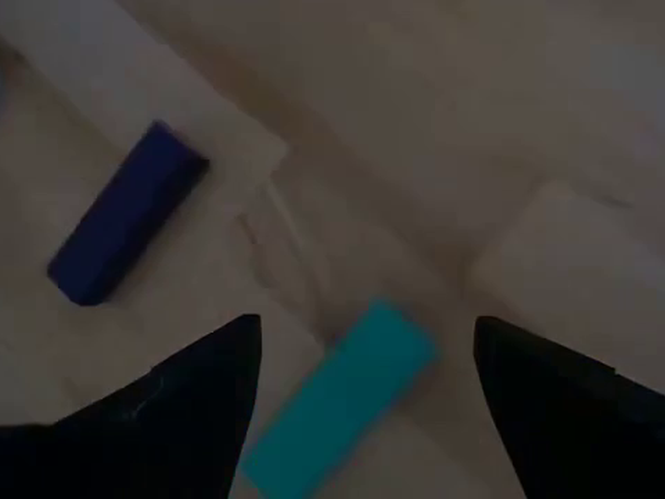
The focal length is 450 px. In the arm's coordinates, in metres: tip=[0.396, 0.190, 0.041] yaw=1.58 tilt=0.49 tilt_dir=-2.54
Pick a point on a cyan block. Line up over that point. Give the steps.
Cyan block: at (347, 388)
Spot straight below the gripper: (394, 314)
Gap right in the picture ≈ -0.015 m
Gap up in the picture ≈ -0.025 m
Picture right, in the arm's axes = (cos(yaw), sin(yaw)) = (cos(1.58), sin(1.58)) = (-0.009, 1.000)
Picture up, in the arm's axes = (-sin(yaw), cos(yaw)) = (-1.000, -0.009)
Move = gap right × picture right + gap up × picture up = -0.015 × (-0.009, 1.000) + (-0.025) × (-1.000, -0.009) = (0.025, -0.015) m
Target = tip + move = (0.396, 0.190) + (0.025, -0.015) = (0.421, 0.175) m
Distance to move = √(0.025² + (-0.015)²) = 0.029 m
Lined up before moving (within 0.02 m)? 0.029 ≥ 0.02, so no
